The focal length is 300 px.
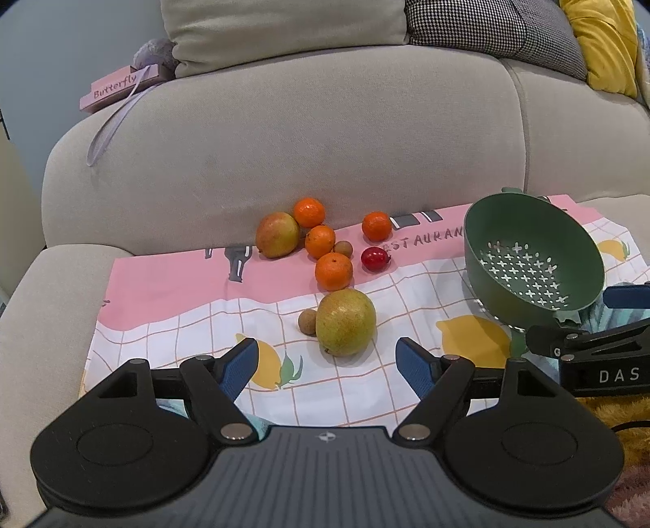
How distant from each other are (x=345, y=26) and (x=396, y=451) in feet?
1.738

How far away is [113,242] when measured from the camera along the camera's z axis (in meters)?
0.437

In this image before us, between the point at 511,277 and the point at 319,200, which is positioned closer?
the point at 511,277

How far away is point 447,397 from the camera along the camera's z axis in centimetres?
7.3

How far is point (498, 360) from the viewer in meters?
0.282

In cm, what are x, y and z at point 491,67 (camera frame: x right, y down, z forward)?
(29.6, -37.3, 40.0)

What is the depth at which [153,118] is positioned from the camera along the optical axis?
0.369 meters

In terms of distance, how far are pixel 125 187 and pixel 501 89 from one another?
668 mm

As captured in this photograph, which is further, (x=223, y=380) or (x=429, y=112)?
(x=429, y=112)

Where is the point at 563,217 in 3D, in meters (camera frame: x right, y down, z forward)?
(0.315, -0.074, 0.314)

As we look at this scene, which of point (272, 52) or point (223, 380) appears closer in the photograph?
point (223, 380)

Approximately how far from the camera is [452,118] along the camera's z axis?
41.5 centimetres

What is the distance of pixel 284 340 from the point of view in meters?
0.315

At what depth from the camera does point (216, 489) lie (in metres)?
0.042

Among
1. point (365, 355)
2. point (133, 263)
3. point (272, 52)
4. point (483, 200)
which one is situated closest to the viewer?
point (365, 355)

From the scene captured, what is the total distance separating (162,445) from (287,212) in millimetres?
417

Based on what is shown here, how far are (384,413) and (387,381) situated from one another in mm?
33

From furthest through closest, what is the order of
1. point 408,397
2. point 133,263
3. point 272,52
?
point 133,263
point 272,52
point 408,397

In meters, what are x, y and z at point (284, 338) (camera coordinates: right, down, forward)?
(-0.047, 0.071, 0.316)

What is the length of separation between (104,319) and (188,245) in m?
0.182

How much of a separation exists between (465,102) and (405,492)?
0.531 meters

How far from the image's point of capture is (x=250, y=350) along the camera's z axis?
0.125 metres

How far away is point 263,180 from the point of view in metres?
0.422
